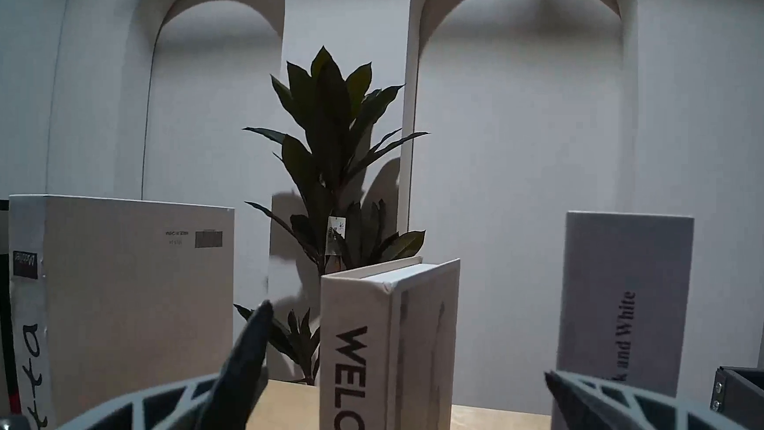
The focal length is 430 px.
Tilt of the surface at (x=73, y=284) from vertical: 0°
